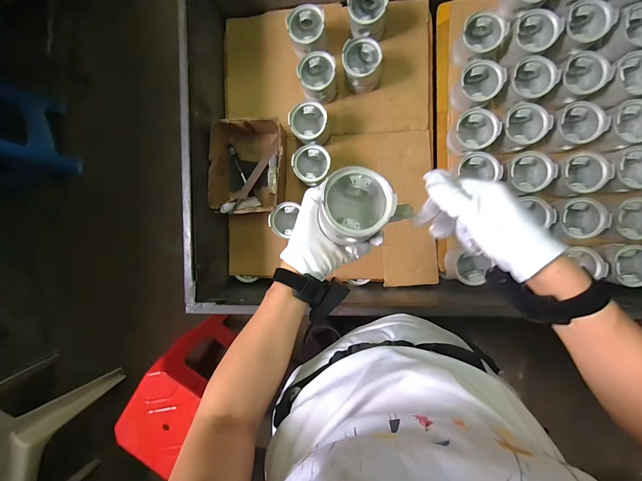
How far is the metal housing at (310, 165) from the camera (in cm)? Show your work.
Edges: (310, 144), (310, 186)
Actual span ≈ 10.1 cm
Span in pixels = 186 − 144 = 42 px
Focal length ≈ 300 px
Depth = focal length × actual span ÷ span in pixels = 300 × 10.1 ÷ 42 = 72.1 cm
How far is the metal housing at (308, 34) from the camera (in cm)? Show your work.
Edges: (302, 5), (302, 57)
Actual span ≈ 12.4 cm
Span in pixels = 57 − 5 = 52 px
Depth = focal length × actual span ÷ span in pixels = 300 × 12.4 ÷ 52 = 71.5 cm
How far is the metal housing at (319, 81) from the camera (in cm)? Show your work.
Edges: (323, 51), (323, 104)
Actual span ≈ 12.6 cm
Span in pixels = 104 − 51 = 53 px
Depth = focal length × actual span ÷ span in pixels = 300 × 12.6 ÷ 53 = 71.3 cm
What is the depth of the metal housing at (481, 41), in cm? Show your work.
Edges: (453, 62), (509, 22)
Actual span ≈ 15.1 cm
Span in pixels = √((509 − 453)² + (62 − 22)²) = 69 px
Depth = focal length × actual span ÷ span in pixels = 300 × 15.1 ÷ 69 = 65.7 cm
